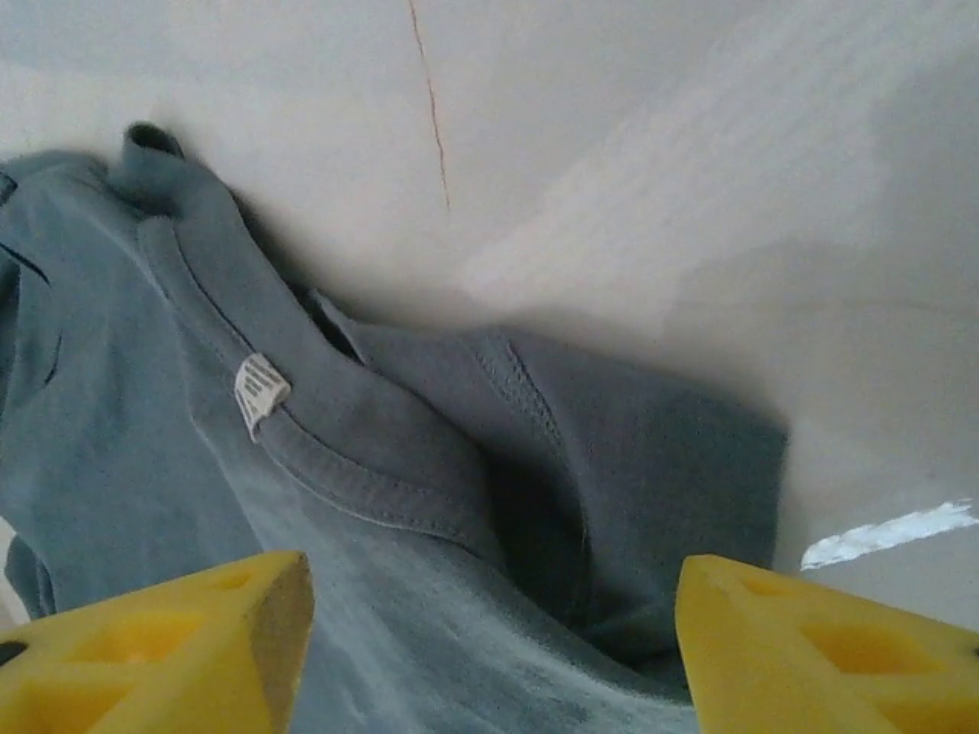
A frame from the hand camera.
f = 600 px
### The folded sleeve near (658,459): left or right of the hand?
Right.

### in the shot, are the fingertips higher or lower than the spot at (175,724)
Higher.

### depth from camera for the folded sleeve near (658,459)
12.6 centimeters.

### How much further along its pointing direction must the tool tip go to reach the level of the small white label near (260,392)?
7.4 centimeters.

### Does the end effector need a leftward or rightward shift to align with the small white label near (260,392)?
Left.

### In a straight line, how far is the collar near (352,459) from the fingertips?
5.9 centimeters.

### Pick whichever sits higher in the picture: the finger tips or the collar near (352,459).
The collar near (352,459).

